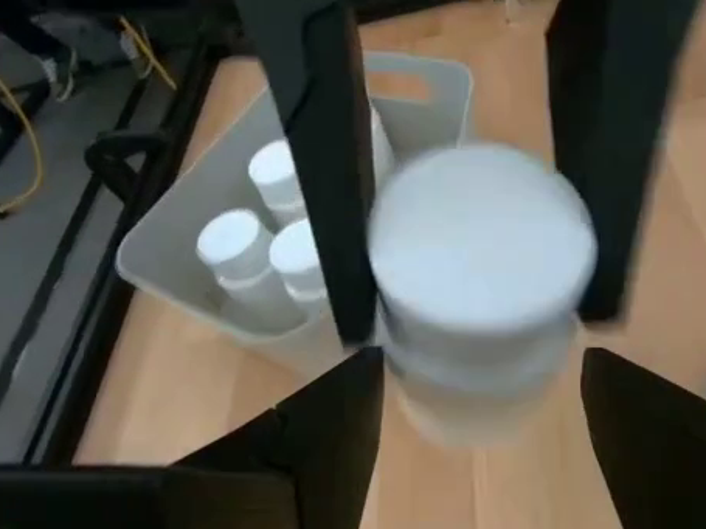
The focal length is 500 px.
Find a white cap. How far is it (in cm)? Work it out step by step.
Location: (292, 247)
Edges: (286, 226), (302, 291)
Size in the image = sqrt((302 - 286)**2 + (291 - 226)**2) = 67 px
True size ~ 3.5 cm
Distance = focal length * true size / size in the image = 500 * 3.5 / 67 = 26.1 cm
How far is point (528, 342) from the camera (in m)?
0.079
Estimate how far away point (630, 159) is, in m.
0.082
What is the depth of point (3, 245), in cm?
182.0
